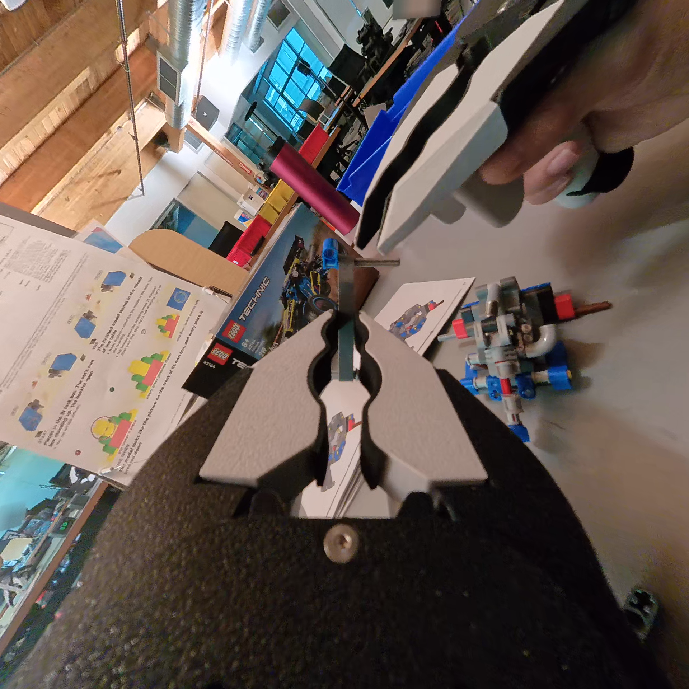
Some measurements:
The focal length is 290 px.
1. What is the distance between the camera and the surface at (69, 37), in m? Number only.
3.175
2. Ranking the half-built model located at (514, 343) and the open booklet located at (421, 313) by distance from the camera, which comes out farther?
open booklet
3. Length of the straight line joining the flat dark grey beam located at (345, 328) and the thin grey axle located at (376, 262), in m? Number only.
0.040
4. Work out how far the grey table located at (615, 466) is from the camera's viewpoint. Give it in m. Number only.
0.133
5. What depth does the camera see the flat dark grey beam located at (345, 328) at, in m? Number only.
0.140
